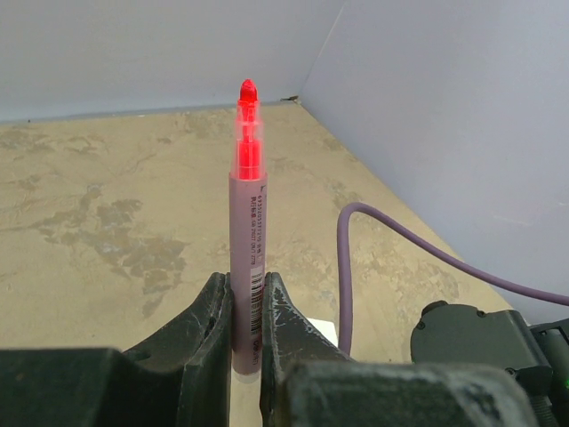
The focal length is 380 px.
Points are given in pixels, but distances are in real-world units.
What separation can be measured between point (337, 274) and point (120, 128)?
402mm

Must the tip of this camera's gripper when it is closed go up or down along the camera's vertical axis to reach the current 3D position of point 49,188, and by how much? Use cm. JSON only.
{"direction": "up", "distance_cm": 5.7}

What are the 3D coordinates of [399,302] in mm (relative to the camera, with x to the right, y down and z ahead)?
(173, 134, 583)

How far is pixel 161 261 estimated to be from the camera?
0.453 meters

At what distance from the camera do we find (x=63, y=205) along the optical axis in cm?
44.9

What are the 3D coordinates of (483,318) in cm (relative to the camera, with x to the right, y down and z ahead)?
(11.6, 6.2, 22.6)

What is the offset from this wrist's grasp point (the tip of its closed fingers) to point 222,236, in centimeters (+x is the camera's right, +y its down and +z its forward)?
(-7.3, 0.6, 37.7)

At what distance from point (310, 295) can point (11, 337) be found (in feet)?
1.107

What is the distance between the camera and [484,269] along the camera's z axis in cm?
75.1

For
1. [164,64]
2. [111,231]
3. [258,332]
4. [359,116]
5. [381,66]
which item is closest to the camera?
[258,332]

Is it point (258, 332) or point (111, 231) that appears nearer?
point (258, 332)

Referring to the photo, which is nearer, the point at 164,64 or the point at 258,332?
the point at 258,332

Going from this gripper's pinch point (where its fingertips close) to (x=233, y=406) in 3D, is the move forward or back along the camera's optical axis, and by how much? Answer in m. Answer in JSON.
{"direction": "forward", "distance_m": 0.226}

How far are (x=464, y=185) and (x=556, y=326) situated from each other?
0.515 m

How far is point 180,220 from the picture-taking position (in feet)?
1.685

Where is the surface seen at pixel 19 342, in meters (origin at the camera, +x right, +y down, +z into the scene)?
(-0.239, 0.116, 0.331)

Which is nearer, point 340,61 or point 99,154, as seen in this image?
point 99,154

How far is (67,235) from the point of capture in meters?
0.425

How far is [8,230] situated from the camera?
39.8cm

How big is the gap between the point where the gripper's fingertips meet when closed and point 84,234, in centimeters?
36.2

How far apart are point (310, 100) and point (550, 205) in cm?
54.5

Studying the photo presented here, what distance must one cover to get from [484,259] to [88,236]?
2.268ft

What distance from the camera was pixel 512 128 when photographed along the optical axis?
66.9cm

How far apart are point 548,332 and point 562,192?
0.476 m

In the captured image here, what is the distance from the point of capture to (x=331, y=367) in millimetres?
33

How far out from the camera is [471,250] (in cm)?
76.0

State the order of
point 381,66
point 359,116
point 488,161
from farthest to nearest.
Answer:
point 359,116, point 381,66, point 488,161
